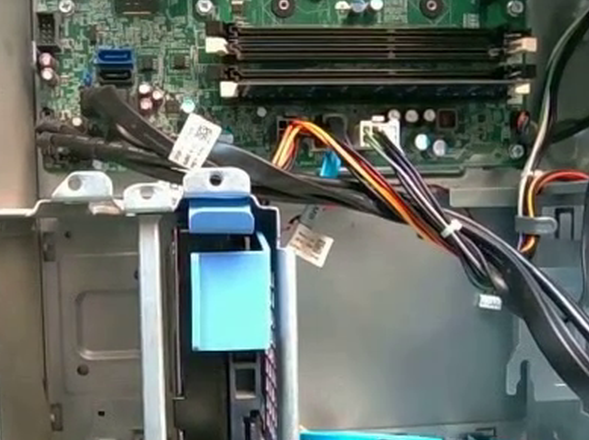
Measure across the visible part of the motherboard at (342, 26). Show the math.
Real size ≈ 24.3 cm
Endpoints: (35, 26), (526, 26)
Size in pixels = 526 - 35 = 491 px
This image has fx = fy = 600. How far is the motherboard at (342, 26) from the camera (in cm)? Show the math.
Distance from the camera = focal length × real size / size in pixels = 600 × 24.3 / 491 = 29.7 cm
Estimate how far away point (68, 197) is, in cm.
15.2
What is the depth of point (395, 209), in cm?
24.9
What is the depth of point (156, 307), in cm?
15.8
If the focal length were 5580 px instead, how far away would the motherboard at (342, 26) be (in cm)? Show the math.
Distance from the camera = focal length × real size / size in pixels = 5580 × 24.3 / 491 = 276.2 cm
